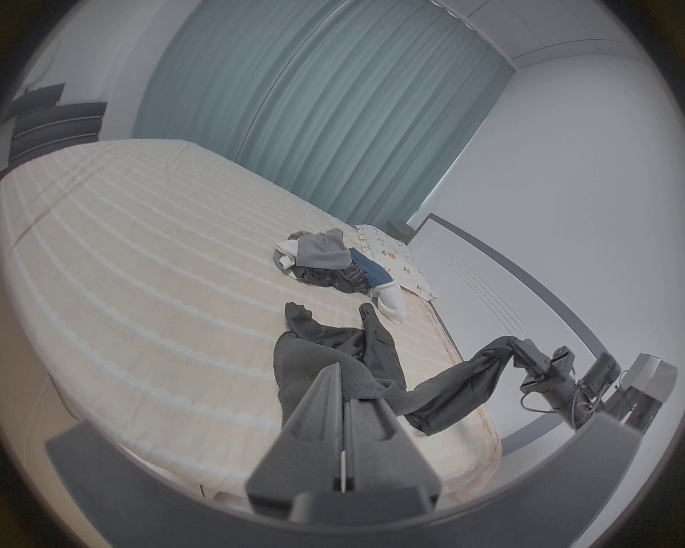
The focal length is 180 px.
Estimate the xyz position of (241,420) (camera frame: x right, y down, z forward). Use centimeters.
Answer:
(-13.9, 20.2, 19.3)

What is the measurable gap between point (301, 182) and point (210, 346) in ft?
5.278

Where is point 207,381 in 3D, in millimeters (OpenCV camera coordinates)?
(-194, 155, 207)

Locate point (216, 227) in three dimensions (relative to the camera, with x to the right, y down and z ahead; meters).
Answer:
(-0.374, -0.138, 0.477)

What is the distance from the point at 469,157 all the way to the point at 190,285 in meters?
1.935

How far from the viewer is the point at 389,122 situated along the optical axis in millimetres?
1277

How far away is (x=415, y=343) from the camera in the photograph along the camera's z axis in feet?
1.998

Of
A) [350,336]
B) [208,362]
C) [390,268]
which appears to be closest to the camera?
[208,362]

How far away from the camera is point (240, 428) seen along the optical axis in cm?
18.4

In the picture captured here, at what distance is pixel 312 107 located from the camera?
121.1cm

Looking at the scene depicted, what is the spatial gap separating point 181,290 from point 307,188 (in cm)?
152.4

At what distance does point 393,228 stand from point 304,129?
3.904 ft

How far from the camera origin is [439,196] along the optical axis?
1.426 metres

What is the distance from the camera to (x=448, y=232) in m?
1.089

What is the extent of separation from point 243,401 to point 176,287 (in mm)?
240

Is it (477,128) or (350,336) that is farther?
(477,128)

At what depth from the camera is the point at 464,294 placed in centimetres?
78.9

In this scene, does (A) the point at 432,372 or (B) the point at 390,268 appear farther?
(B) the point at 390,268

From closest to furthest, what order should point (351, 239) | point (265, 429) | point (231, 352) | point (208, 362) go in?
point (265, 429), point (208, 362), point (231, 352), point (351, 239)

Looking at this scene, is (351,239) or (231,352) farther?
(351,239)

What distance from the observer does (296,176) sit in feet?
4.977

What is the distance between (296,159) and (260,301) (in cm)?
151.1

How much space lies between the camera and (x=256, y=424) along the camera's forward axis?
20.1 cm
